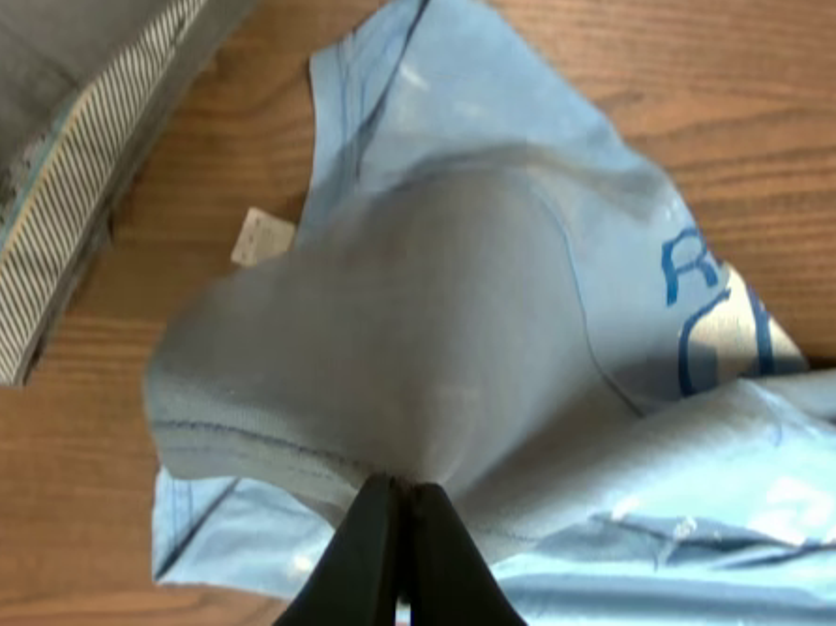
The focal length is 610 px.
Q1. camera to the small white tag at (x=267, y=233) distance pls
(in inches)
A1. 11.0 in

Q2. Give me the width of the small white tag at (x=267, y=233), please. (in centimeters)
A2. 2.1 cm

